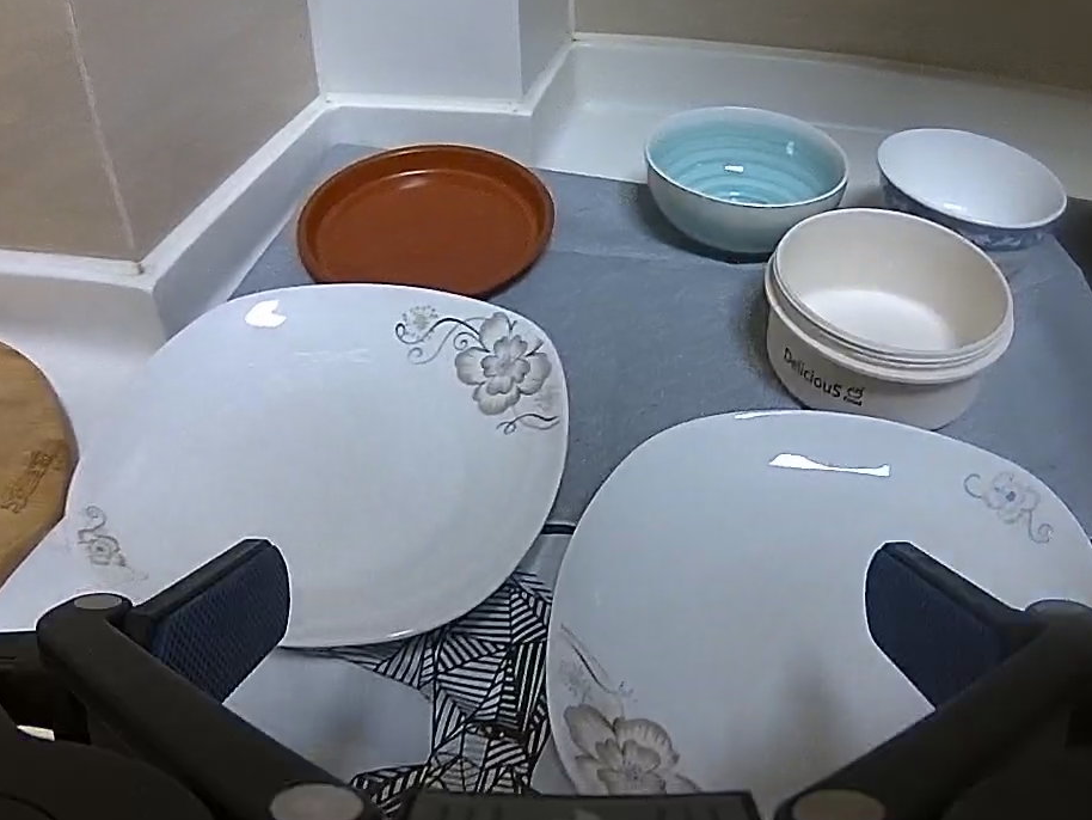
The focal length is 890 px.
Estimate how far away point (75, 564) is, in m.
0.311
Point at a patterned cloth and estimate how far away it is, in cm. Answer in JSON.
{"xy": [443, 685], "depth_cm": 29.2}
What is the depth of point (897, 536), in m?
0.332
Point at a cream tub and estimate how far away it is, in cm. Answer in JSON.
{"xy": [891, 317], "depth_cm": 46.1}
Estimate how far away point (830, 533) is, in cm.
33.5
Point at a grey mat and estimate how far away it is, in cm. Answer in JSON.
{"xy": [670, 338], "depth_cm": 45.5}
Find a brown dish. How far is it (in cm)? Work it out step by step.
Location: (425, 221)
Edges: (303, 205), (554, 229)
Span in pixels = sqrt((554 - 303)^2 + (229 - 205)^2) = 252 px
Actual span: about 15.5 cm
Distance = focal length * actual span / span in pixels = 890 * 15.5 / 252 = 54.7 cm
